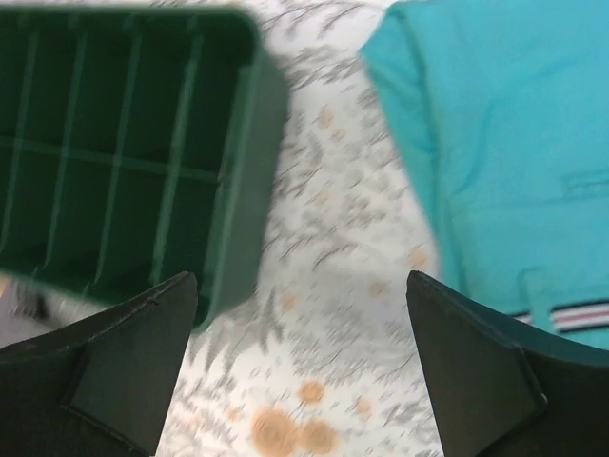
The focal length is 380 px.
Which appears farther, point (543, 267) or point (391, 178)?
point (391, 178)

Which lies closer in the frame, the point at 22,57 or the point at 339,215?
the point at 339,215

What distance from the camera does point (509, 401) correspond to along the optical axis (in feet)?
0.244

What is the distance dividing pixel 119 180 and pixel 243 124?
129 millimetres

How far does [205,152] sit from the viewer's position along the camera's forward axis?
1.012 feet

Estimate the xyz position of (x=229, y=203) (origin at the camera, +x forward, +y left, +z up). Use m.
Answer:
(0.255, 0.051, 0.020)

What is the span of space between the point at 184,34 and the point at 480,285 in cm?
28.8

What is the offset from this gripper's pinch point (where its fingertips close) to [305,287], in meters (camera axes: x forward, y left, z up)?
(0.178, -0.002, -0.028)

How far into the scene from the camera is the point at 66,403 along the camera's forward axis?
68 mm

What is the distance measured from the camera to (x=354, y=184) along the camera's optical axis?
0.315 metres

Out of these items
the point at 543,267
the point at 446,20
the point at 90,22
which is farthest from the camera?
the point at 90,22

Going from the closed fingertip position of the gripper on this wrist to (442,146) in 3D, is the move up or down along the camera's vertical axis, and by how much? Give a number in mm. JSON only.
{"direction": "up", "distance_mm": 81}

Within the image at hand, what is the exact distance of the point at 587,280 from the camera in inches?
9.31

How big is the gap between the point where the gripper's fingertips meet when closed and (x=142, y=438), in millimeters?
75

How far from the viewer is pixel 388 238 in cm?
30.6

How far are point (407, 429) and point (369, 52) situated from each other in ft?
0.991

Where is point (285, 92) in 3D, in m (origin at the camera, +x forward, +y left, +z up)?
(0.320, 0.016, 0.120)

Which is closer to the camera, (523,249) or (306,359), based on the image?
(523,249)

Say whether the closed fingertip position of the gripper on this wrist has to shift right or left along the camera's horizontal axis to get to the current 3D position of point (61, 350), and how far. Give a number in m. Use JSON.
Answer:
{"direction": "left", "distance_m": 0.045}

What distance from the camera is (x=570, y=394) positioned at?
5.7cm

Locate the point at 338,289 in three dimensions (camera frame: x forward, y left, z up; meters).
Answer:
(0.318, -0.028, -0.049)

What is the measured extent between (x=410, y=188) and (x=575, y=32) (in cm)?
14.6

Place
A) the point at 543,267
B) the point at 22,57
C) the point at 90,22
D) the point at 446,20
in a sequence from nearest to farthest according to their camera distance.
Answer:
1. the point at 543,267
2. the point at 446,20
3. the point at 90,22
4. the point at 22,57

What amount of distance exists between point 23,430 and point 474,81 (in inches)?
11.67

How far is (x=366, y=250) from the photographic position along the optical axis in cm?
31.1

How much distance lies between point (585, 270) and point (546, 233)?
0.032 m

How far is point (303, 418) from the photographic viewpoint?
326 millimetres
